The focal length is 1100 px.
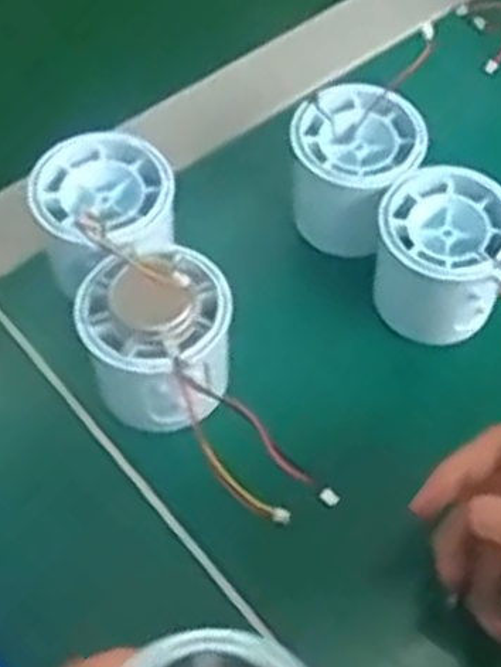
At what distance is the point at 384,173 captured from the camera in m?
0.438

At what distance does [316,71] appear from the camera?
58.3 cm

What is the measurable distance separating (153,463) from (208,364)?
4.8cm

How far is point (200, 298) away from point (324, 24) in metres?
0.233

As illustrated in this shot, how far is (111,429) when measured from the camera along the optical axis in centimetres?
43.5

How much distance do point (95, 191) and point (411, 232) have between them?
0.416ft

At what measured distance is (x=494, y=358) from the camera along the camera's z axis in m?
0.489

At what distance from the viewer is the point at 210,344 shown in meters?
0.402

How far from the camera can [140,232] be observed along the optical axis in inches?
16.62

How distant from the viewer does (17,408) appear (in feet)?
1.447

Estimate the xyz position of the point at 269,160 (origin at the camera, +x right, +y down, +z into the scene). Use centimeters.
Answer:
(0.9, -7.9, 50.2)

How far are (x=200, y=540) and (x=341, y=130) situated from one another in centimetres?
17.8

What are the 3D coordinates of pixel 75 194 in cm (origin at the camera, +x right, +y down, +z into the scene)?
(-6.9, -5.5, 43.9)

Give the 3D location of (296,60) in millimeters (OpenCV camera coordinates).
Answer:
(25, -146, 583)

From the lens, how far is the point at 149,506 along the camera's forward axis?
1.370 ft

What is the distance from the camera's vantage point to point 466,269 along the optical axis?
0.416 meters

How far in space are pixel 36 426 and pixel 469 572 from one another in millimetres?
177
